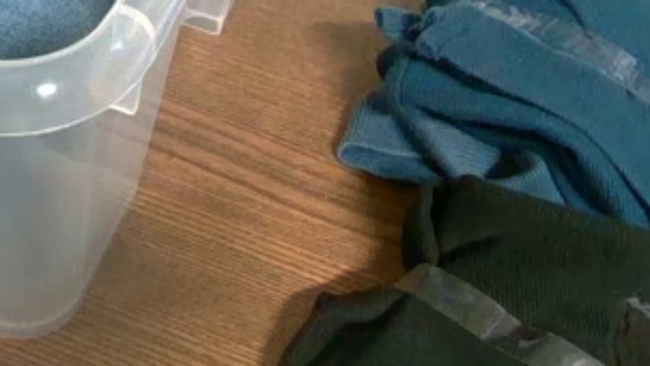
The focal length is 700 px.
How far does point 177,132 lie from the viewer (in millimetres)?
288

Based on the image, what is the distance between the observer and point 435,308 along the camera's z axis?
232mm

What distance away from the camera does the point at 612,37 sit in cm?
30.3

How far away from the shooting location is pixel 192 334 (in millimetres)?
238

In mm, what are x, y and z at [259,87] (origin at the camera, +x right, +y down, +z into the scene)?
(-30, -44, 316)

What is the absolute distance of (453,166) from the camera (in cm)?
28.6

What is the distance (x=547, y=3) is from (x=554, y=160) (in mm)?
76

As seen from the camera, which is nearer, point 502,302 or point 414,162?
point 502,302

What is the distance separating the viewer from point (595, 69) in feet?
0.938

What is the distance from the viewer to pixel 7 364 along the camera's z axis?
0.704 feet

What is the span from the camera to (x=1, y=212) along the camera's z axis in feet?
0.530

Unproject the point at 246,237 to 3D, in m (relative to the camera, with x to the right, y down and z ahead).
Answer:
(-0.030, 0.020, 0.267)

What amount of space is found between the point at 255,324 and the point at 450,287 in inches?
2.63

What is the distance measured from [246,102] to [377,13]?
2.72 inches

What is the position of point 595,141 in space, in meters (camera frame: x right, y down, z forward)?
(0.097, -0.016, 0.271)

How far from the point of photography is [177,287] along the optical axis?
0.810 ft

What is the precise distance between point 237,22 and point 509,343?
19.6 cm

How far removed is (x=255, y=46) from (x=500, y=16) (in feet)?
0.366

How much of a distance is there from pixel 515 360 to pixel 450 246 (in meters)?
0.040

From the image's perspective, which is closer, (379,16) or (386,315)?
(386,315)

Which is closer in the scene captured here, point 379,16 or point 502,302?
point 502,302
